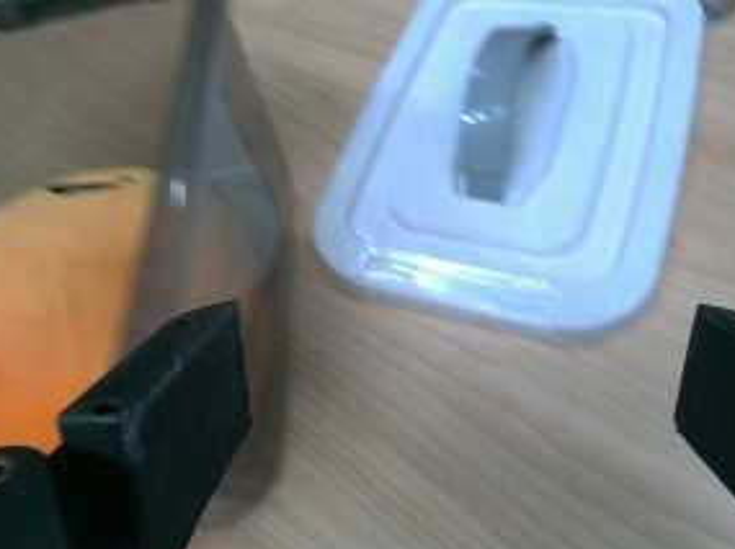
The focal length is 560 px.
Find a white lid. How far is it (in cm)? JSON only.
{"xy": [537, 264], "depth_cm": 26.7}
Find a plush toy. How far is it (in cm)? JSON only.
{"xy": [3, 333], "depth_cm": 15.9}
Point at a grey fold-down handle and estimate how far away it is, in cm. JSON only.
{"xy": [488, 109], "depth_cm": 26.1}
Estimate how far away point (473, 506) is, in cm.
22.2
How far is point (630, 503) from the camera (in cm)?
21.2
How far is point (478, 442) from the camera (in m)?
0.23
